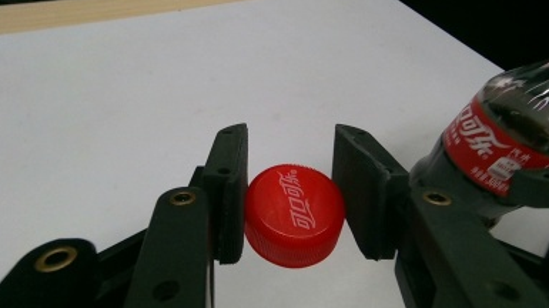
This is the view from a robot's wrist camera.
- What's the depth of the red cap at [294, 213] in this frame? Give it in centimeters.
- 8 centimeters.
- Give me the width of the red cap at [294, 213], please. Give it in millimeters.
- 28 millimeters.
